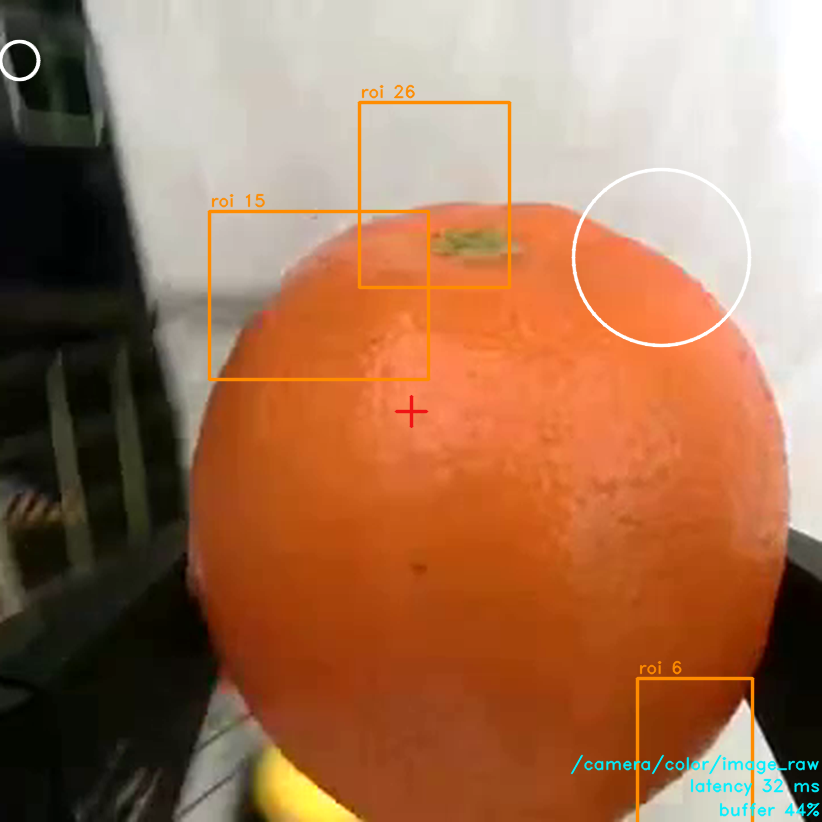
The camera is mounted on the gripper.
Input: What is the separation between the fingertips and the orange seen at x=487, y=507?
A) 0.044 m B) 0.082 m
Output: A
